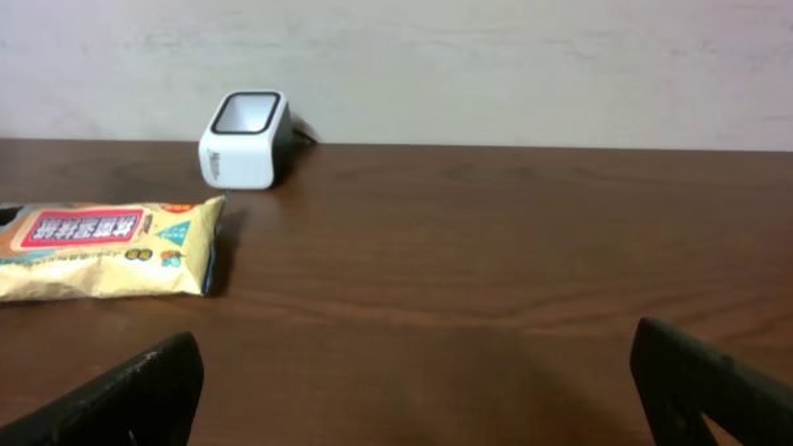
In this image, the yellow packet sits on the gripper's left.
